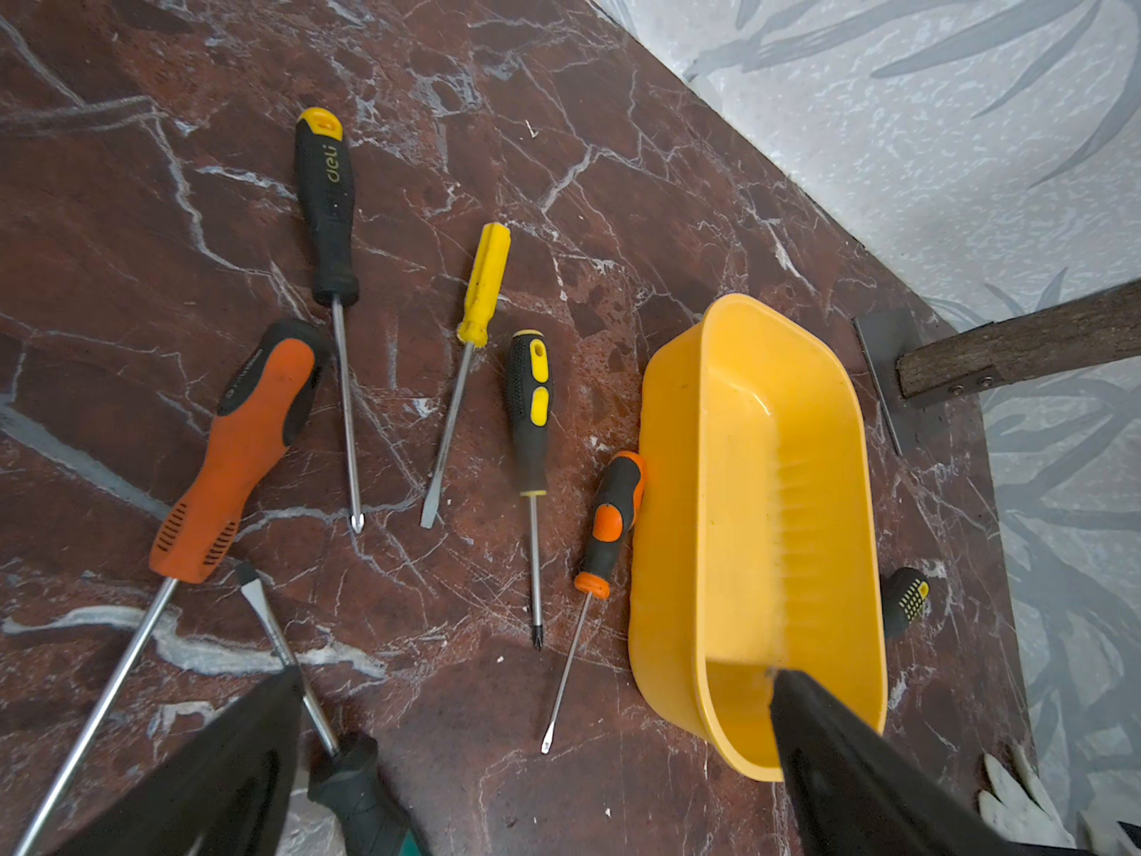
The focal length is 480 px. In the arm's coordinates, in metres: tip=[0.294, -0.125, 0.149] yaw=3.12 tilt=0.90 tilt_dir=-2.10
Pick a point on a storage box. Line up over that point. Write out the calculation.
Storage box: at (672, 415)
Where the gripper would land: (366, 632)
Error right in the image ≈ 0.152 m
Error up in the image ≈ 0.104 m
Image right, in the arm's axes = (cos(yaw), sin(yaw)) = (cos(3.12), sin(3.12)) = (-1.000, 0.022)
Image up, in the arm's axes = (-sin(yaw), cos(yaw)) = (-0.022, -1.000)
Move = error right × image right + error up × image up = 0.152 × (-1.000, 0.022) + 0.104 × (-0.022, -1.000) = (-0.154, -0.101) m
Target = tip + move = (0.294, -0.125) + (-0.154, -0.101) = (0.140, -0.226) m
Distance to move = √((-0.154)² + (-0.101)²) = 0.184 m
Already lined up (within 0.02 m)? 0.184 ≥ 0.02, so no
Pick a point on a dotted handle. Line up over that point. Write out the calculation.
Dotted handle: at (908, 600)
Where the gripper would land: (366, 632)
Error right in the image ≈ 0.431 m
Error up in the image ≈ 0.002 m
Image right, in the arm's axes = (cos(yaw), sin(yaw)) = (cos(3.12), sin(3.12)) = (-1.000, 0.022)
Image up, in the arm's axes = (-sin(yaw), cos(yaw)) = (-0.022, -1.000)
Move = error right × image right + error up × image up = 0.431 × (-1.000, 0.022) + 0.002 × (-0.022, -1.000) = (-0.431, 0.007) m
Target = tip + move = (0.294, -0.125) + (-0.431, 0.007) = (-0.137, -0.118) m
Distance to move = √((-0.431)² + 0.007²) = 0.431 m
Already lined up (within 0.02 m)? 0.431 ≥ 0.02, so no
